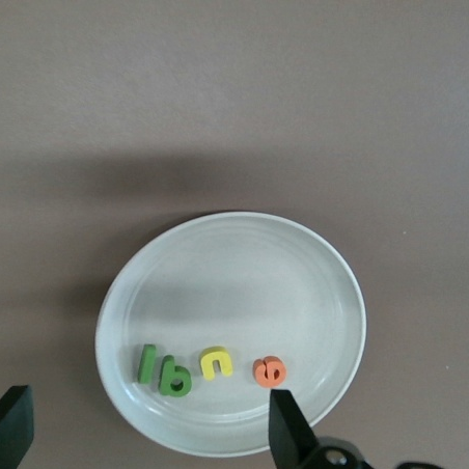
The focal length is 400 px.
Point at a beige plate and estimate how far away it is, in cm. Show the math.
Pixel: (261, 281)
Endpoints: (110, 397), (350, 269)
Size in the image = sqrt((350 - 110)^2 + (397 - 269)^2) = 272 px
Real size: about 19.7 cm
Depth = focal length * real size / size in the image = 400 * 19.7 / 272 = 29.0 cm
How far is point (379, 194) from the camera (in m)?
0.295
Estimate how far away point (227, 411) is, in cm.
32.9
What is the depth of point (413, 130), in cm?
28.3
